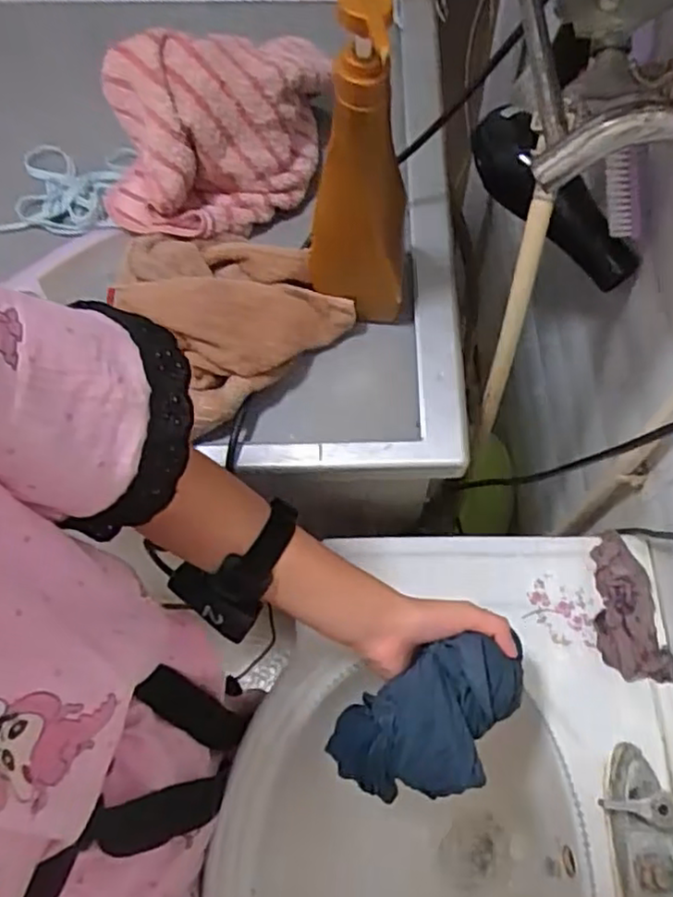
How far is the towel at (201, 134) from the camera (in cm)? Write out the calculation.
Edge pixels: (101, 83), (331, 83)
Actual span ≈ 21.3 cm
Span in the image = 331 - 101 = 230 px
Focal length ≈ 670 px
Distance = focal length * actual span / span in the image = 670 * 21.3 / 230 = 62.0 cm
